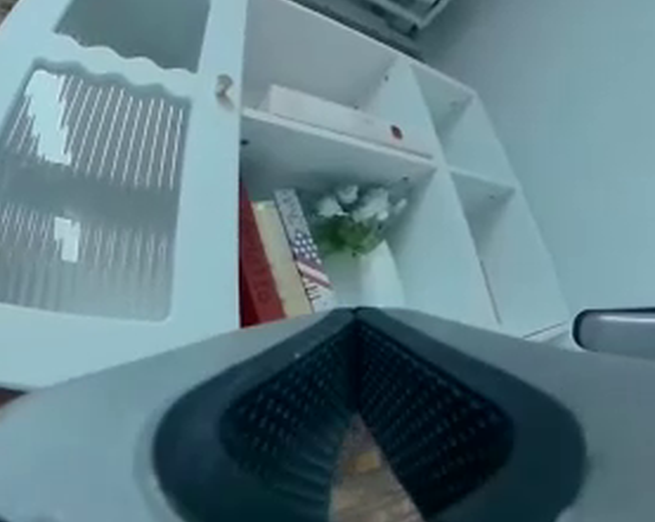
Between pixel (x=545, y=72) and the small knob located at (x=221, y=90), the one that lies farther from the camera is pixel (x=545, y=72).
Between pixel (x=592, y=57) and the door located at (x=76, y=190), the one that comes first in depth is the door located at (x=76, y=190).
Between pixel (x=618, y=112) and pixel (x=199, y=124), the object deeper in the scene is pixel (x=618, y=112).
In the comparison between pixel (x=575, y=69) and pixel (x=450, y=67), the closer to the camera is pixel (x=575, y=69).
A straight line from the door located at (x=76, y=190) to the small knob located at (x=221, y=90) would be 20.5 centimeters long.
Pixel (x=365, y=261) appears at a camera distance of 62.9 centimeters.
